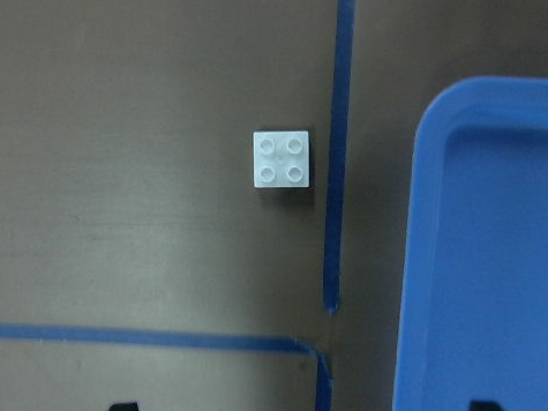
[request] From which side should air be blown at the blue tray at [517, 312] to move it away from the photo's middle, left or right?
[reply] Left
[request] If the camera panned right, would the blue tray at [517, 312]'s distance from the centre of the view grow?
[reply] No
